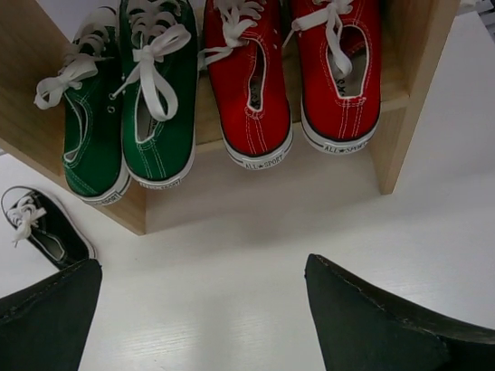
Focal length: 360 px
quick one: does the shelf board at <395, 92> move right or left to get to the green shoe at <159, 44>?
Left.
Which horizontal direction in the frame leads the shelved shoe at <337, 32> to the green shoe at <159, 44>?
Left.
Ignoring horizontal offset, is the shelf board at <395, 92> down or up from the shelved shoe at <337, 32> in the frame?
Down.
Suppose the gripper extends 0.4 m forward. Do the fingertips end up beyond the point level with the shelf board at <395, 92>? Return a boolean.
True
